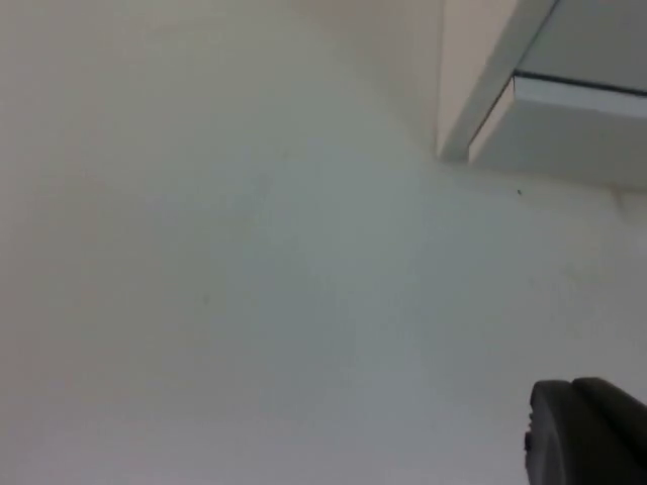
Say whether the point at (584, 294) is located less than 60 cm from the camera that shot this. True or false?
True

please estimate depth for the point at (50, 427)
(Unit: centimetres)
34.8 cm

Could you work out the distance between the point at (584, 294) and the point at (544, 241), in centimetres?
4.0 cm

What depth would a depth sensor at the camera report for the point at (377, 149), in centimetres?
40.9 cm

